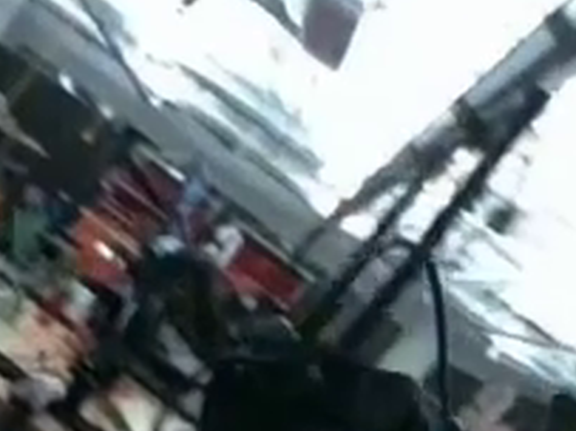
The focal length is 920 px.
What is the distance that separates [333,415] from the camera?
56.5 cm

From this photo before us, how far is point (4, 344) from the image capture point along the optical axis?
184.7 cm

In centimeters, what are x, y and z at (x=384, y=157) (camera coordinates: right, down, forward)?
(49.1, -30.1, 505.1)

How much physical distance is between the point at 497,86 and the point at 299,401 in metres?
2.845

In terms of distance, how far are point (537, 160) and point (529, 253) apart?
468mm

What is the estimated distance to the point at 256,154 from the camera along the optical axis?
504.0 centimetres

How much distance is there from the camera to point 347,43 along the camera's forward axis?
5.048m

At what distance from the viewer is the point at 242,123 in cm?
503.2

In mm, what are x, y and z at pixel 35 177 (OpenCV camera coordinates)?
(-1419, -215, 5038)

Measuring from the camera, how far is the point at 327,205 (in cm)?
504.0

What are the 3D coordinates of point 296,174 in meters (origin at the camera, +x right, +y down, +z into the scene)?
(0.027, -0.214, 5.031)

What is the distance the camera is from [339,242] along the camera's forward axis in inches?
197.43

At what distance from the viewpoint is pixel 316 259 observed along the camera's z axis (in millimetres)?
5021

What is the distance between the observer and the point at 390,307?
5.603 feet
